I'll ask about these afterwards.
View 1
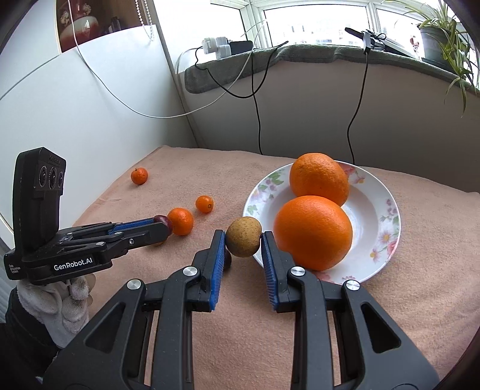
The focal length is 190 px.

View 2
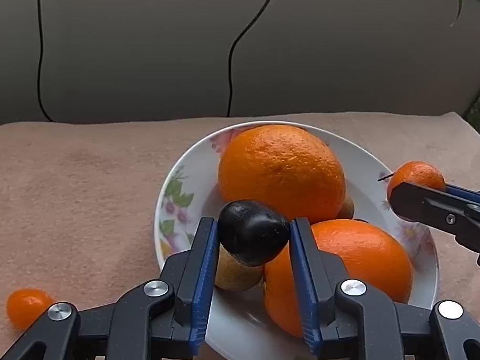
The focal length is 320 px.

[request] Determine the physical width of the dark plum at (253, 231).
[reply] Around 2.7 centimeters across.
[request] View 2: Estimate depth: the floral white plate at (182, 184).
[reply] 18.2 centimeters, roughly.
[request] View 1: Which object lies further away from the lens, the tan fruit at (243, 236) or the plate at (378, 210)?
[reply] I'd go with the plate.
